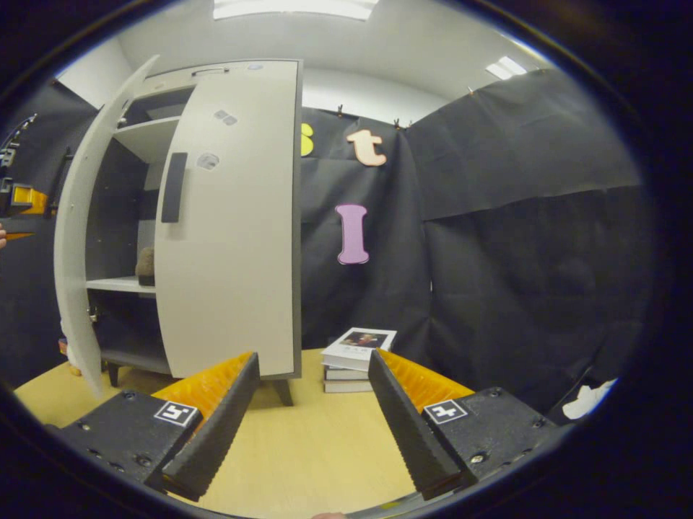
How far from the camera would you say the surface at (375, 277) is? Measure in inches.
41.7 inches
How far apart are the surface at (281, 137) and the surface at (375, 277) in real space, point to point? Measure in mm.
805 millimeters
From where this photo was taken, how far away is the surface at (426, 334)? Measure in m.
1.144 meters
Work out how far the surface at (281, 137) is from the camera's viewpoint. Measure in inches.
15.6 inches
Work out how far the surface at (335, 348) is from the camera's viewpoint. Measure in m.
0.638 meters
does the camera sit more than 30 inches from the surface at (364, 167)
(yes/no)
Yes
